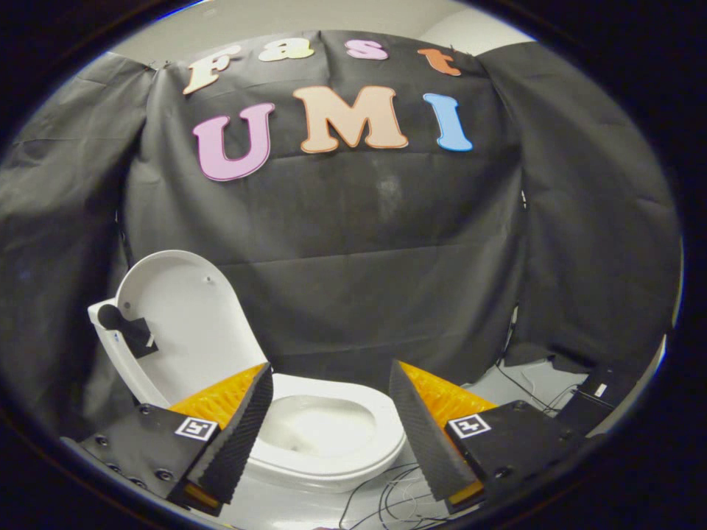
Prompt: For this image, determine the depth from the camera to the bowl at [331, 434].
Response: 15.9 inches.

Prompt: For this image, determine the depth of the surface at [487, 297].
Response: 34.0 inches.

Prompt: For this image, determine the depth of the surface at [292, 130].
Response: 25.5 inches.

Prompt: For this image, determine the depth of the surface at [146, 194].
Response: 23.7 inches.

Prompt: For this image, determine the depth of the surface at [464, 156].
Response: 30.1 inches.

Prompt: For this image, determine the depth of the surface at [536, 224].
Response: 35.3 inches.

